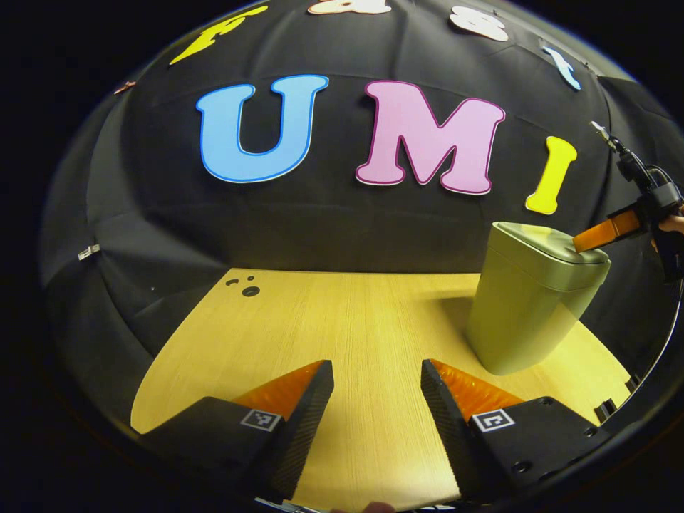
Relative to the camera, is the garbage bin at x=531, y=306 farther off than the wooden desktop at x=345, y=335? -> no
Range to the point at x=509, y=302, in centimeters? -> Estimated at 28.6 cm.
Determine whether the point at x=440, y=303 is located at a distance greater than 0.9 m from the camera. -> no
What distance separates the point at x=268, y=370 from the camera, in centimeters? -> It's 36.4 cm away.
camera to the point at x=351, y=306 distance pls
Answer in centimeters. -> Looks like 55.3 cm.
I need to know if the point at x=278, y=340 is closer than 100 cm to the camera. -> yes
